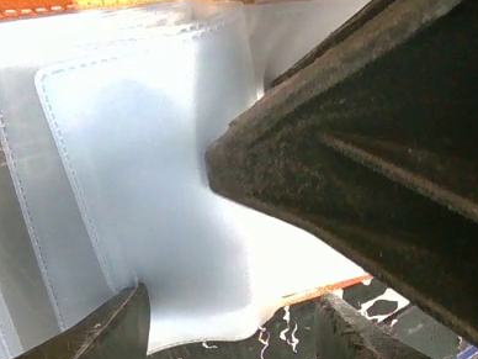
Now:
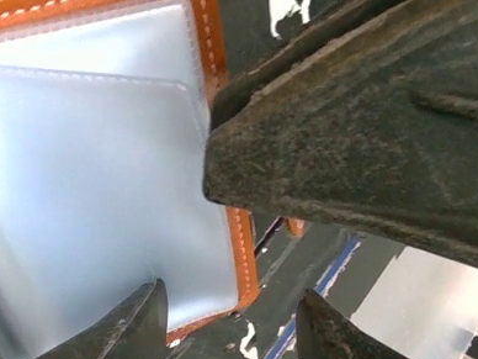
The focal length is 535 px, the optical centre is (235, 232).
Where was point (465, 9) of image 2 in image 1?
moved
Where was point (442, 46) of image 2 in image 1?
moved
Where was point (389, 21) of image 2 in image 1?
moved
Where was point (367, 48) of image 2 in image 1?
moved
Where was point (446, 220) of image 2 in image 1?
moved
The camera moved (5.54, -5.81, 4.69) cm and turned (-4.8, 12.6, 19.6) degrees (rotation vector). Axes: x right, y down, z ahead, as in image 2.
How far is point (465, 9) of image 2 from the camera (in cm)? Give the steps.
Same point in image 1: it moved, so can't triangulate
Estimated depth ≈ 6.6 cm
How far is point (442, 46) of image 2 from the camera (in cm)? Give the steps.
Same point in image 1: it moved, so can't triangulate
Estimated depth ≈ 7.0 cm
